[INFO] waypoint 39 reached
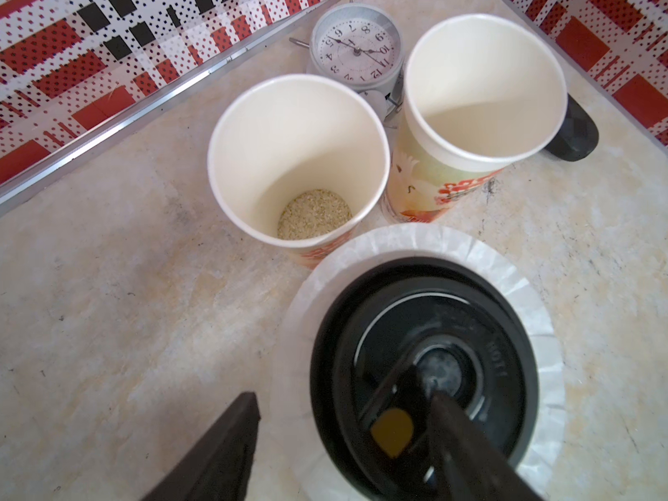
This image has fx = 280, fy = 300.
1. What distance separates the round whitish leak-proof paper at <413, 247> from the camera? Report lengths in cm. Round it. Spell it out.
twelve centimetres
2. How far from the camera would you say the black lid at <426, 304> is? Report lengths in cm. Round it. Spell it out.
ten centimetres
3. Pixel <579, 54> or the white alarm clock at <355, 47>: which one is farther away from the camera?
pixel <579, 54>
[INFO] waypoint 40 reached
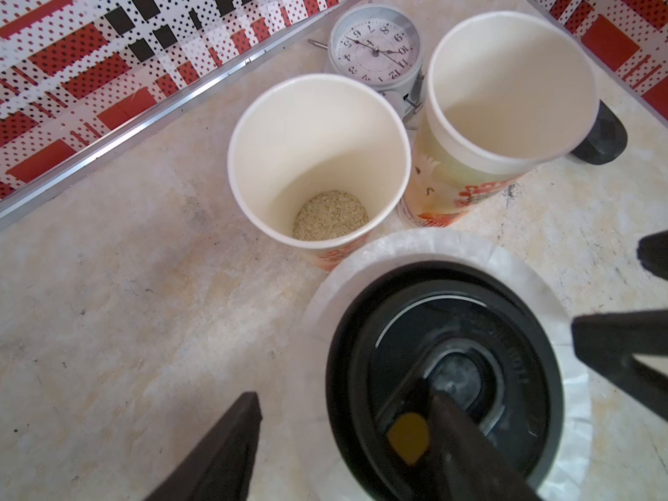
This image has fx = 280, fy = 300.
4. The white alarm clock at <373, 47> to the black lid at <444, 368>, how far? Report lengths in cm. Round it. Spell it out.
thirty-two centimetres
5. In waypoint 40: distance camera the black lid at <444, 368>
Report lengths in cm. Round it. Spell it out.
ten centimetres
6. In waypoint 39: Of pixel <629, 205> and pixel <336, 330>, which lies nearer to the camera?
pixel <336, 330>
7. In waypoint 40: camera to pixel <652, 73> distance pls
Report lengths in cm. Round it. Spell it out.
thirty-six centimetres
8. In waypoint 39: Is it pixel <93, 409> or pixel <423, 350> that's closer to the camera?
pixel <423, 350>
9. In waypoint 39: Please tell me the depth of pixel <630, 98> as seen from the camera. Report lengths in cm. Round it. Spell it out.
thirty-nine centimetres
